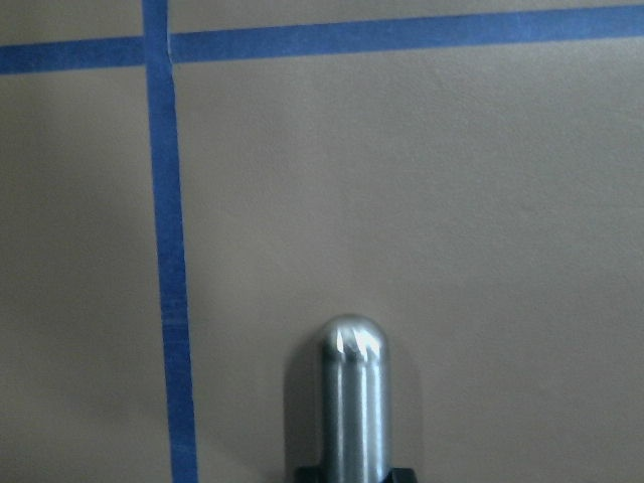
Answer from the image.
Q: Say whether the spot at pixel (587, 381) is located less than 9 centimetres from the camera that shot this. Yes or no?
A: No
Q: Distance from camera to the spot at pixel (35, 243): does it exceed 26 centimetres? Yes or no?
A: No
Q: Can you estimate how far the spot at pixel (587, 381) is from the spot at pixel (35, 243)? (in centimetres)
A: 19.5
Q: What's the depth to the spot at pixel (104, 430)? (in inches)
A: 6.6
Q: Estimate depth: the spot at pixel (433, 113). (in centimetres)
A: 15.2
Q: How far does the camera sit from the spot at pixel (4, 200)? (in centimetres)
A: 16.5
